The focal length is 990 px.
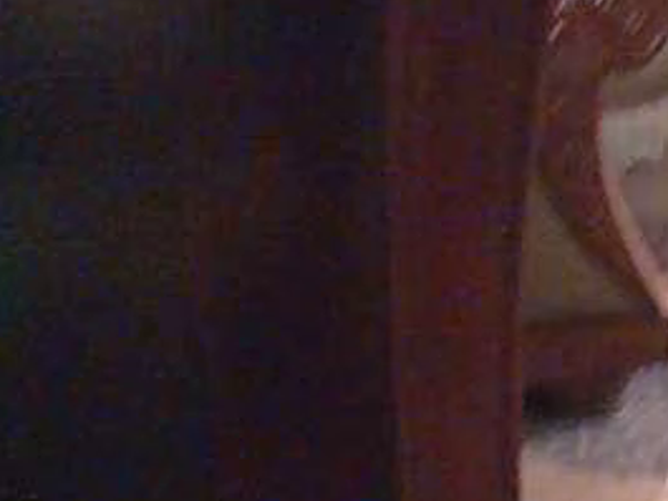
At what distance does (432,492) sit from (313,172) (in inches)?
7.34

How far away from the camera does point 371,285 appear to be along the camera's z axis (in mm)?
483

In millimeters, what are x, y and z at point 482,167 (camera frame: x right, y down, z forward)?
(68, -38, 454)

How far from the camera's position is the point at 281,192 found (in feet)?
1.503

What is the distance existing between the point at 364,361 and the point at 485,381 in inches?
2.60

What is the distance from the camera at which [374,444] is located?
1.661ft

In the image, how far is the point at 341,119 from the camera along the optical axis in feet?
1.475

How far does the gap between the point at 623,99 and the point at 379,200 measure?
0.864 m

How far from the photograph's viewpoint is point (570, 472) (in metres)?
1.253

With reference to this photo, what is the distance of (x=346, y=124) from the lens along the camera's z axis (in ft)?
1.480

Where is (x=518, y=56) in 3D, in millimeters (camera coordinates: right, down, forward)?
(78, -82, 423)

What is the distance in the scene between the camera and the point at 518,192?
1.519 ft

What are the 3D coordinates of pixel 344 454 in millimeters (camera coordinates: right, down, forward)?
(5, 104, 504)

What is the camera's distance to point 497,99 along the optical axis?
0.434 metres

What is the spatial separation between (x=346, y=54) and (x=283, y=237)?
0.284ft

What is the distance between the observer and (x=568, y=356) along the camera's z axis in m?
1.305
